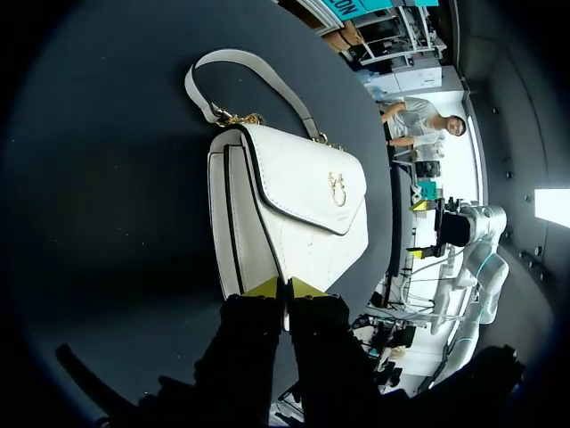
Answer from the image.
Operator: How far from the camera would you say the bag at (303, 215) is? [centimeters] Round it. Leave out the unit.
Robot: 14
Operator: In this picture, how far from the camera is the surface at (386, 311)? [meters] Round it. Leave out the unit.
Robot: 1.60
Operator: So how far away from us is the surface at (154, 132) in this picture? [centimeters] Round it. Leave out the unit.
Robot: 10
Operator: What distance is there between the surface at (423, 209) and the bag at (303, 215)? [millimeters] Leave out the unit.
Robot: 323
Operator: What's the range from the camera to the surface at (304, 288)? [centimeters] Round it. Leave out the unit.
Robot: 10
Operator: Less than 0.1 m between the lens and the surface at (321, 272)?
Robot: No
